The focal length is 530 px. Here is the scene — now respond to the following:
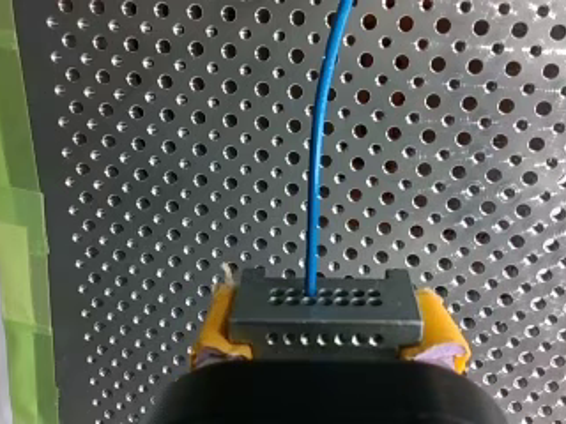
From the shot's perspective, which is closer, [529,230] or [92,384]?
[529,230]

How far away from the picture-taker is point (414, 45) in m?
0.29

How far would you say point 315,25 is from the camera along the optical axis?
0.990 ft

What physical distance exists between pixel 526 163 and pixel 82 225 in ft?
0.95

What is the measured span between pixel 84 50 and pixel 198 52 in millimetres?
71

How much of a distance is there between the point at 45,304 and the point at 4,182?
0.09 meters

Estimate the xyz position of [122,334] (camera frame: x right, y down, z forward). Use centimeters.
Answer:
(-11.8, 9.1, 40.1)

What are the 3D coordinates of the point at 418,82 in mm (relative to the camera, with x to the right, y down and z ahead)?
(77, -74, 303)

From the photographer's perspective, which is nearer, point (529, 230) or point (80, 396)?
point (529, 230)

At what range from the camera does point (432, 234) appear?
1.072 ft

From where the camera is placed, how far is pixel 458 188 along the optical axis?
1.030 feet

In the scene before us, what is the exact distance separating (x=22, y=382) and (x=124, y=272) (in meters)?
0.14

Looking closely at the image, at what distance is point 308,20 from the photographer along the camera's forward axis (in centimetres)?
30.1

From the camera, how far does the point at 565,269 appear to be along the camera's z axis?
1.037ft

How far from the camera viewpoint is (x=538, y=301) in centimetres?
32.6

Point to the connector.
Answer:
(326, 313)

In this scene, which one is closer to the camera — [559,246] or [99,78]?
[559,246]

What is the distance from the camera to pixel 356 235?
0.34 meters
